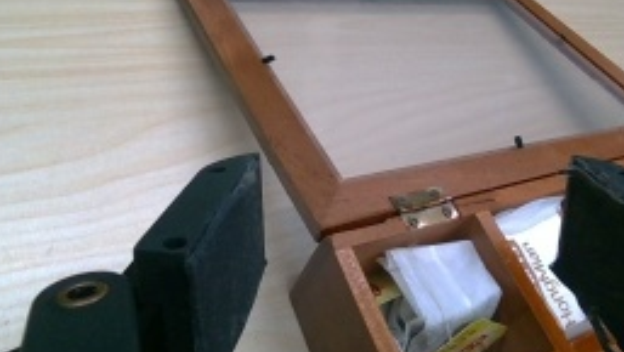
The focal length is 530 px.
> What's the depth of pixel 326,98 in this frame?
Approx. 26.6 cm.
> the depth at pixel 418,287?
Approx. 17.6 cm.
> Can you tell how far pixel 86,185 is from the camera?
Approx. 21.7 cm.
> Guess how far pixel 450,180 is from the lens.
Approx. 20.8 cm.
> Which has the larger distance to the camera, pixel 40,200 or pixel 462,108?
Pixel 462,108.
> Could you estimate how far pixel 6,168 is from the camera?
Approx. 21.2 cm.
